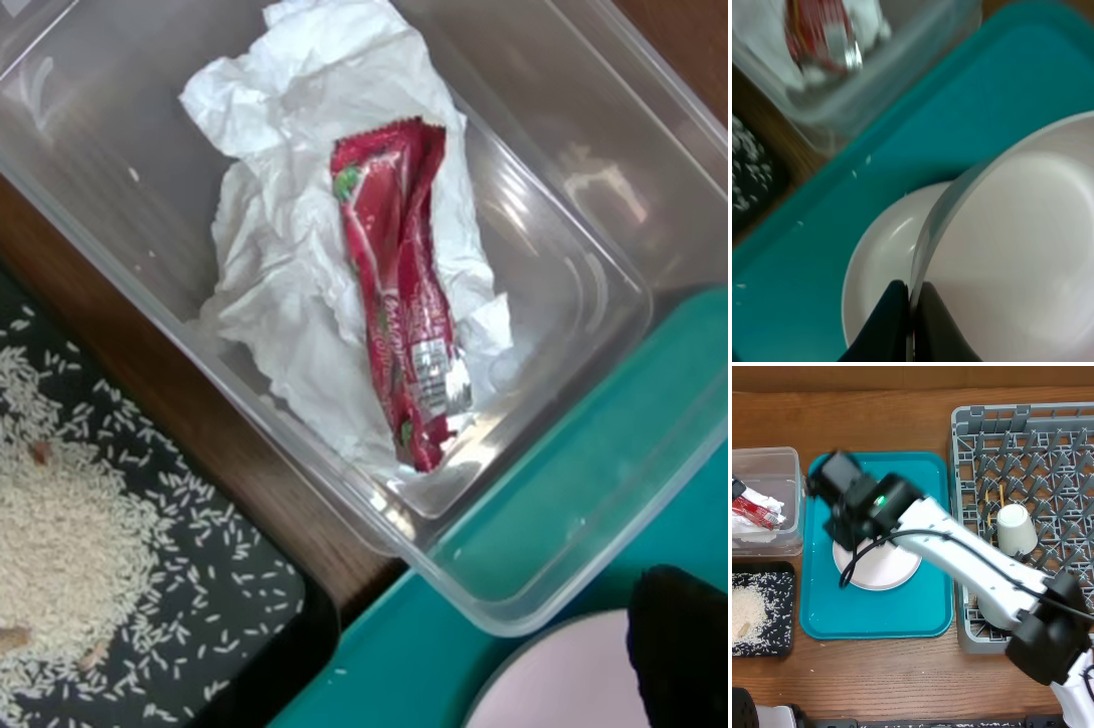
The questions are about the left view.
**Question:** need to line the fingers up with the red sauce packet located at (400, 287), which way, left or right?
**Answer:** right

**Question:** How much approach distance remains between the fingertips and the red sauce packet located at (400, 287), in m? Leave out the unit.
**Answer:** 0.184

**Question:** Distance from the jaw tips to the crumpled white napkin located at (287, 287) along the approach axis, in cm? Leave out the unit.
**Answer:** 18.3

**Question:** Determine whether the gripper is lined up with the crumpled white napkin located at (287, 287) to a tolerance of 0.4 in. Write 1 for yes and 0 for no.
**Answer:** 0

